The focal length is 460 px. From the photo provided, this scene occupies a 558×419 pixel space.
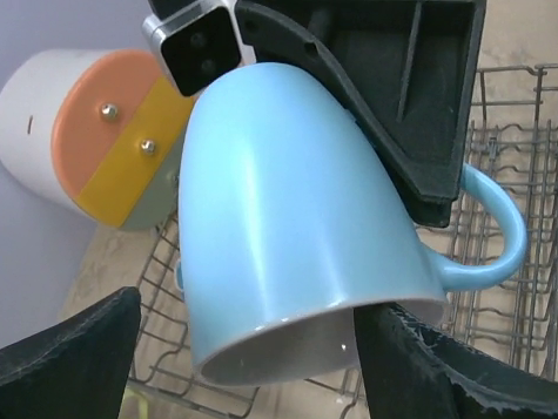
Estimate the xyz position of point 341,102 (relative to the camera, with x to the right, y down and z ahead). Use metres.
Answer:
(0.023, -0.040, 0.172)

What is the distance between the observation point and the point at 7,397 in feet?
0.235

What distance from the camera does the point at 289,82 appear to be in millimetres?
159

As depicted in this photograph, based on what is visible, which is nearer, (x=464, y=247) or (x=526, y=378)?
(x=526, y=378)

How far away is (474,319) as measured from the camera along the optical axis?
18.70 inches

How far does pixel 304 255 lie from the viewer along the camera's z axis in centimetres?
11.9

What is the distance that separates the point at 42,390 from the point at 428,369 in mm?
71

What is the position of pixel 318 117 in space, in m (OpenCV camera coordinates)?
(0.013, -0.029, 0.148)

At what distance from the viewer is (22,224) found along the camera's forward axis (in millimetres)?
668

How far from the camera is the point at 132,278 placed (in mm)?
690

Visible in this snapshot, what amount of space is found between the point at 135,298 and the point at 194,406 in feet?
1.241

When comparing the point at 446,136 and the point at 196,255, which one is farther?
the point at 446,136

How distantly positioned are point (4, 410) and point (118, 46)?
860 mm

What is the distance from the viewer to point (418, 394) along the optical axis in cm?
8.6

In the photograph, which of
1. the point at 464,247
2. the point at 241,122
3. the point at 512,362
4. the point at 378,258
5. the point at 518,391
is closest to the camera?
the point at 518,391

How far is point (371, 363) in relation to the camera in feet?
0.403

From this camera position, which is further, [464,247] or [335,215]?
[464,247]

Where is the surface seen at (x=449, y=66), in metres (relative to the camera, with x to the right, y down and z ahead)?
(0.065, -0.055, 0.177)

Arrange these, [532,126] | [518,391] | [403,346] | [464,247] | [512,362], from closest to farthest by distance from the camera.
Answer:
[518,391], [403,346], [512,362], [464,247], [532,126]

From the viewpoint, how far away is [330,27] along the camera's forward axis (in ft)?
0.618

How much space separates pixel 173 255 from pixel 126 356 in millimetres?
554

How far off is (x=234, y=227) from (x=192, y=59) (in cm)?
14.4

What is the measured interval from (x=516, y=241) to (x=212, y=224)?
0.099 metres
